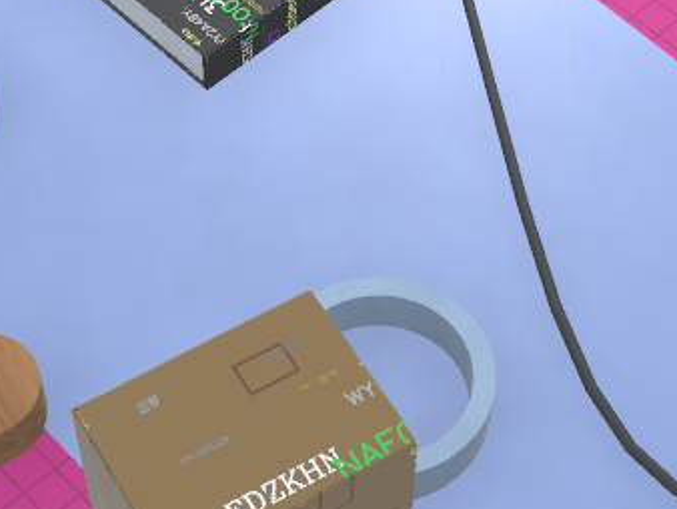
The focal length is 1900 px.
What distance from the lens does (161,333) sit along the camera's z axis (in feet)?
2.68

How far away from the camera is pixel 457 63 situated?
901 millimetres

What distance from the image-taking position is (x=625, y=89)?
0.89 m

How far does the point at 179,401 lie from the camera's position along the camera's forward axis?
62.2cm

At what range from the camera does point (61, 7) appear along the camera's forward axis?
3.011 feet

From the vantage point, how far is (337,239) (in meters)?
0.84
